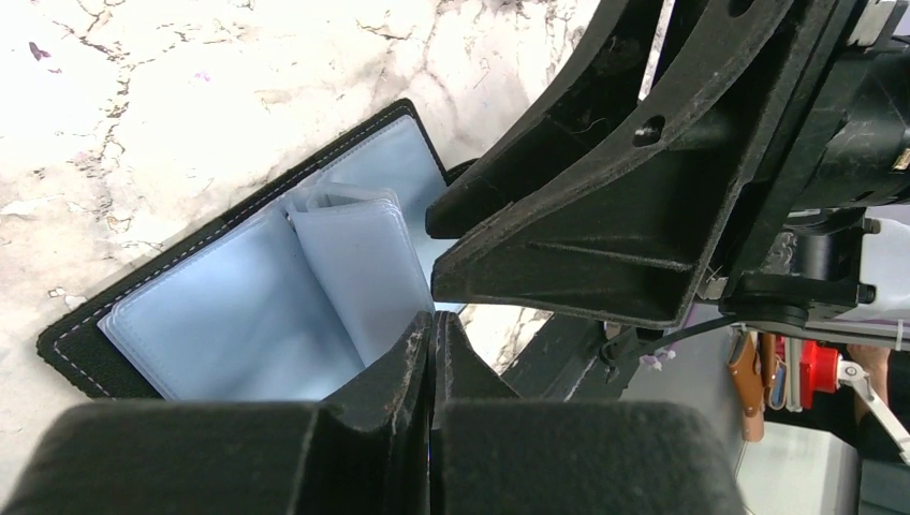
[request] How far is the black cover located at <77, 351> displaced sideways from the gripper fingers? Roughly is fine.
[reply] Left: 9 centimeters
